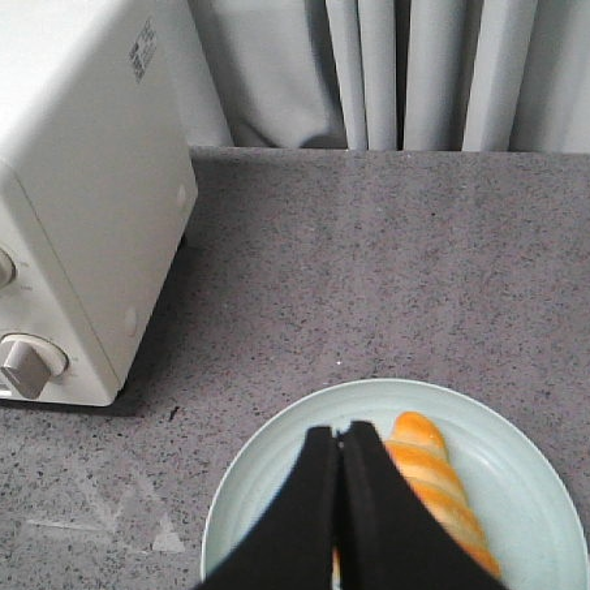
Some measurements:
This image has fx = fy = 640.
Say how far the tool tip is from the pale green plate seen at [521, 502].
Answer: Around 275 millimeters to the pale green plate seen at [521, 502].
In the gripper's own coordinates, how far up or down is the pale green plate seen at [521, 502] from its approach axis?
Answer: In the tool frame, the vertical correction needed to align with the pale green plate seen at [521, 502] is 163 millimeters down.
